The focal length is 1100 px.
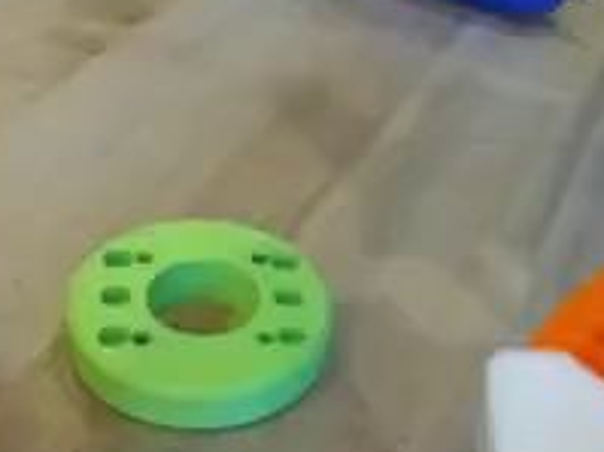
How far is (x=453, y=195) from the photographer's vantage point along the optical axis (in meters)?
0.476

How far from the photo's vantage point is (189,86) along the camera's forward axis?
526mm

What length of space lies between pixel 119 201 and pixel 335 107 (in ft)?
0.397

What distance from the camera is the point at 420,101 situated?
535 mm

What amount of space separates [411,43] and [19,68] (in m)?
0.195

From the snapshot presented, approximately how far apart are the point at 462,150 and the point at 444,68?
0.248 feet

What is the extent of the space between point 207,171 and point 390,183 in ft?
0.255

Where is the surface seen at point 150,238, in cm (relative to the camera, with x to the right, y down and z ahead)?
(-5.3, 0.4, 40.5)

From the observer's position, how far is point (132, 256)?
0.397 m

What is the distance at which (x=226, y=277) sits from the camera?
0.400m

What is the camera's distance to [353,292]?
420mm

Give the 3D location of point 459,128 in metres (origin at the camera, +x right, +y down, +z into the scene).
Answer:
(0.075, -0.046, 0.519)

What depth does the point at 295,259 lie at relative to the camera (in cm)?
40.4

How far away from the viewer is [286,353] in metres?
0.365

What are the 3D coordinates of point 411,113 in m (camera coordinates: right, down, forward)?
(0.053, -0.054, 0.527)

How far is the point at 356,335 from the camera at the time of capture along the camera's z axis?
1.320ft
